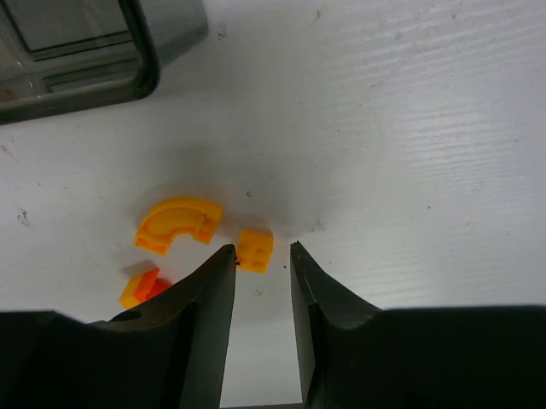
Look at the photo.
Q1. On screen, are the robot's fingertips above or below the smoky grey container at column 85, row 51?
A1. below

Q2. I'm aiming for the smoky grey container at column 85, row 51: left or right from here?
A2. left

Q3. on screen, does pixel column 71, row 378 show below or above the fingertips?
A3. below

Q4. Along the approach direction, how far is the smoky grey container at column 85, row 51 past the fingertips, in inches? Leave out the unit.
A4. 1.5

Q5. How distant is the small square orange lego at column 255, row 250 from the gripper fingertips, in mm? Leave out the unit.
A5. 9

